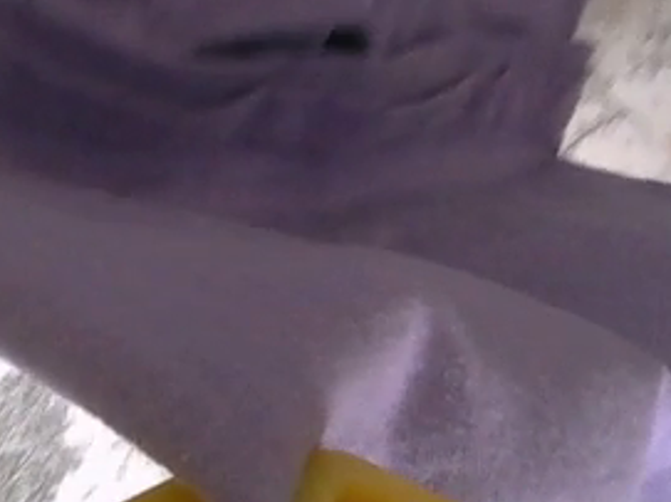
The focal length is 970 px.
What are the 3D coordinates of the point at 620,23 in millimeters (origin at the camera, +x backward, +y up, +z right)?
(-357, 84, 105)

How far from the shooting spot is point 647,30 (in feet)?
1.22

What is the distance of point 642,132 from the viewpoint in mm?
401

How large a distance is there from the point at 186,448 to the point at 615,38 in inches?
12.32

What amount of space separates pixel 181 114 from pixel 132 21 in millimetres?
29

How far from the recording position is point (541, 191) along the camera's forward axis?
0.30 meters

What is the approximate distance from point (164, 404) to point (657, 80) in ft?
1.13

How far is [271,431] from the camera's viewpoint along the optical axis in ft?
0.29

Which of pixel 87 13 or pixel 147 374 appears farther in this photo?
pixel 87 13

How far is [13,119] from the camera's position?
0.695ft

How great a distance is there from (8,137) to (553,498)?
14.1 centimetres

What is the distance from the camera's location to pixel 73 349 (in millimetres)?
95

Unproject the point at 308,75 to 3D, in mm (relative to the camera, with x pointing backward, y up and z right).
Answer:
(-260, 48, -8)

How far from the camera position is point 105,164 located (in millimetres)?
230

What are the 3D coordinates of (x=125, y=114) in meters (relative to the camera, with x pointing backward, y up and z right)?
(-0.230, 0.033, -0.051)

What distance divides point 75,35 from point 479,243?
12.3 centimetres

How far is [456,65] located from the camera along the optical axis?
0.30 meters

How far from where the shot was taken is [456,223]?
0.28 metres

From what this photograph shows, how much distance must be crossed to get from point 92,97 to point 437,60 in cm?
11.3
